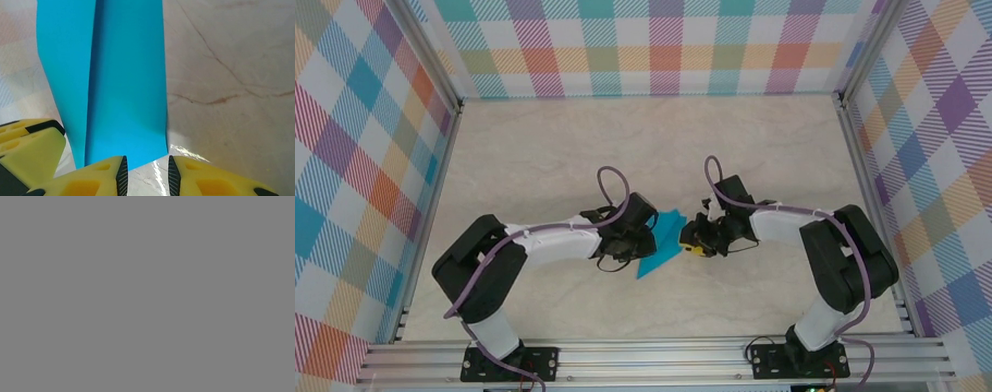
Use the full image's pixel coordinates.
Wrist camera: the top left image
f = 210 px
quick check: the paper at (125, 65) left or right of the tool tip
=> Left
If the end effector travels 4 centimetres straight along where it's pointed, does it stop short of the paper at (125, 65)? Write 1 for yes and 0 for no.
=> 0
